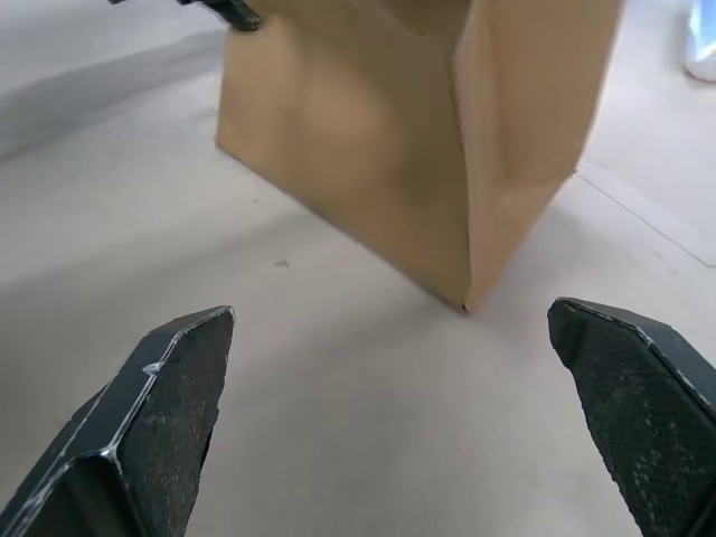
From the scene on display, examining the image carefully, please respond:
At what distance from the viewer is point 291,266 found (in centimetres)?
24.0

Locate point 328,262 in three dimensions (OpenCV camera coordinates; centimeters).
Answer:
(-1.3, -0.3, 24.2)

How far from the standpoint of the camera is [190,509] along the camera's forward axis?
75 millimetres

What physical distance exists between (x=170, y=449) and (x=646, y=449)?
7.6 centimetres

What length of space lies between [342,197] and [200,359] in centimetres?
17.1

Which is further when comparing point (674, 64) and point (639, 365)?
point (674, 64)

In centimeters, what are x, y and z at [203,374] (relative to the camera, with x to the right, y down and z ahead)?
(-2.8, 2.0, 8.3)

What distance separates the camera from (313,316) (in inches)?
8.64

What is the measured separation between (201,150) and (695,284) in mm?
310

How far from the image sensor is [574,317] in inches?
3.67

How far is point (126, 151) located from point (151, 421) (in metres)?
0.278

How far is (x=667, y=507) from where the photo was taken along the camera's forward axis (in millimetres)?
66

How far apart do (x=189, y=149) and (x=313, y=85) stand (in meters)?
0.122

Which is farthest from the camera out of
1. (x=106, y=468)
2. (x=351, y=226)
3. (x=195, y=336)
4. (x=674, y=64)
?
(x=674, y=64)

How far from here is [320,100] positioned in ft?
0.716

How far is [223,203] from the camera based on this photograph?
0.268 metres

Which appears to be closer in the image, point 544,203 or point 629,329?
point 629,329

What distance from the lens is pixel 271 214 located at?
264 millimetres

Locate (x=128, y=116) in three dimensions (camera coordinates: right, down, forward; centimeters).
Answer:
(-16.2, -10.9, 31.6)

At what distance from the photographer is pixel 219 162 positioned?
0.290 m

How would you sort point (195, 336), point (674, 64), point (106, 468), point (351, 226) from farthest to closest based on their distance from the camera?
point (674, 64)
point (351, 226)
point (195, 336)
point (106, 468)

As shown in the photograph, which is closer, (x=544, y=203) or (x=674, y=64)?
(x=544, y=203)
